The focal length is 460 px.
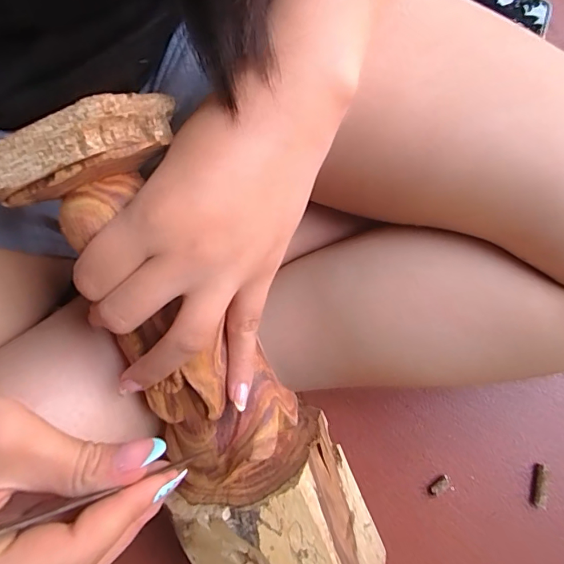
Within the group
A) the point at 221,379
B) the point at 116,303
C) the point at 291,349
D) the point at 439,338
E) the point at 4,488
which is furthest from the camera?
the point at 291,349

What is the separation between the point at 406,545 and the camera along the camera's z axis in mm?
340

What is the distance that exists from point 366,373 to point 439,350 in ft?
0.15

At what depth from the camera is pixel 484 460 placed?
0.35 meters

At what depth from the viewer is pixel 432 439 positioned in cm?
35.3

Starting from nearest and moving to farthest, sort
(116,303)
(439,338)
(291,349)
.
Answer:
(116,303) → (439,338) → (291,349)

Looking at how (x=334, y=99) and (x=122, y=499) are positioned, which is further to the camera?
(x=334, y=99)

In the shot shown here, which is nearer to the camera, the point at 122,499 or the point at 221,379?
the point at 122,499

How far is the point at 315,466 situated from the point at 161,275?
0.438ft

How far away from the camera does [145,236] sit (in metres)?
0.18

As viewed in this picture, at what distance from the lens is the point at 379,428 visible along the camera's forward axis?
35.4 cm

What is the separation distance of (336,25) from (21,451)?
0.20 m

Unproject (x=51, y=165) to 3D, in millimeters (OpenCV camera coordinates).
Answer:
(-88, -45, 175)

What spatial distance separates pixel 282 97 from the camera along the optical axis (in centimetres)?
19.0

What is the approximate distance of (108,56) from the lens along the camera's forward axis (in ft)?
0.80

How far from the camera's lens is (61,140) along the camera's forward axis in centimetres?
17.1

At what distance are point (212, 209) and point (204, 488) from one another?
14.9 cm

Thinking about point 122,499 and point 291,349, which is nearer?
point 122,499

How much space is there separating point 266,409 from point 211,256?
9.2 centimetres

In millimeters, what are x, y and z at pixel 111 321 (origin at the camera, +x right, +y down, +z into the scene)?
(-72, 17, 193)

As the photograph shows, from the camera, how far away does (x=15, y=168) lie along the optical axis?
176 mm

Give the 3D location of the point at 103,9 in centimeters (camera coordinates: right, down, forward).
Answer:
(-8.6, -13.2, 22.1)

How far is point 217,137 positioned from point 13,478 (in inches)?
5.75
